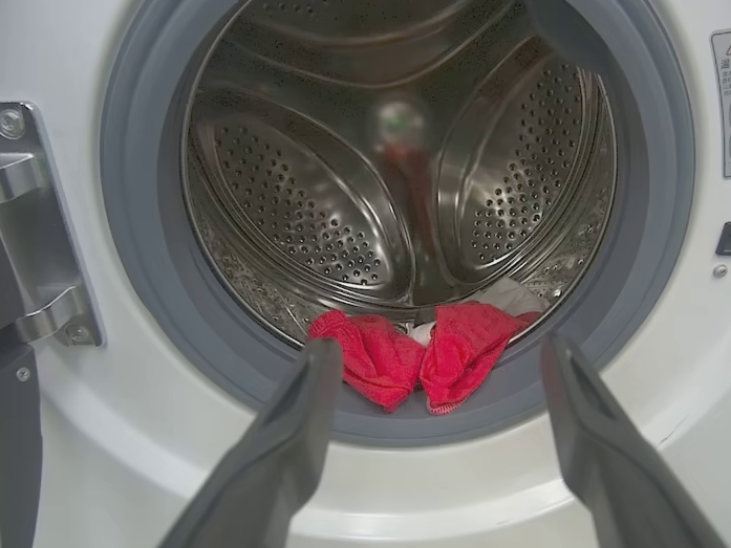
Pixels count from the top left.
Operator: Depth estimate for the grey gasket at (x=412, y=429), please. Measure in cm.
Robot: The grey gasket at (x=412, y=429) sits 36.2 cm from the camera.
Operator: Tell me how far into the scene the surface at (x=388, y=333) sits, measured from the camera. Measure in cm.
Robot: Judging by eye, the surface at (x=388, y=333) is 43.1 cm from the camera.
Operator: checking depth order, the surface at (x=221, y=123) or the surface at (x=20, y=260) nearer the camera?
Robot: Weighing the surface at (x=221, y=123) against the surface at (x=20, y=260) for camera distance, the nearer is the surface at (x=20, y=260).
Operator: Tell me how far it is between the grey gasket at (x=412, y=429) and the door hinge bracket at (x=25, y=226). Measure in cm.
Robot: The direct distance between the grey gasket at (x=412, y=429) and the door hinge bracket at (x=25, y=226) works out to 26.0 cm.
